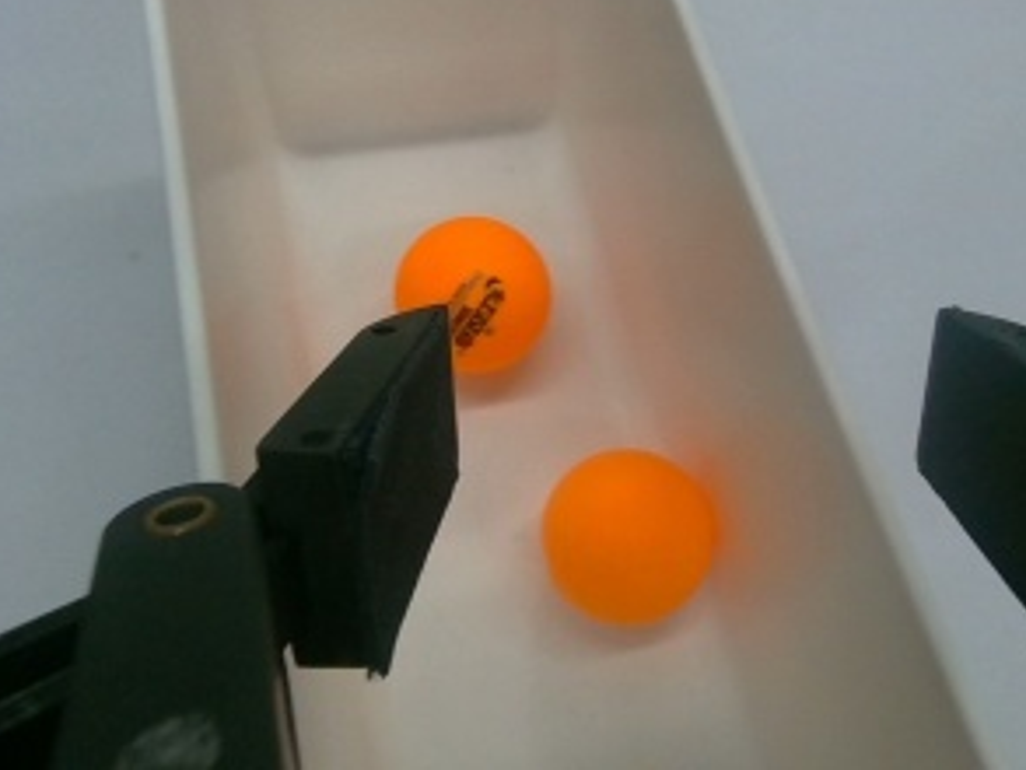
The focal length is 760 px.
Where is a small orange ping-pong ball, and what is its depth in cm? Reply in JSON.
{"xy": [470, 267], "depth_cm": 18.1}
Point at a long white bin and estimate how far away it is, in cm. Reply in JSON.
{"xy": [383, 106], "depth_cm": 22.4}
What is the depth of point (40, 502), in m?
0.186
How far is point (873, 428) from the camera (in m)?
0.229
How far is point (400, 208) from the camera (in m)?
0.228
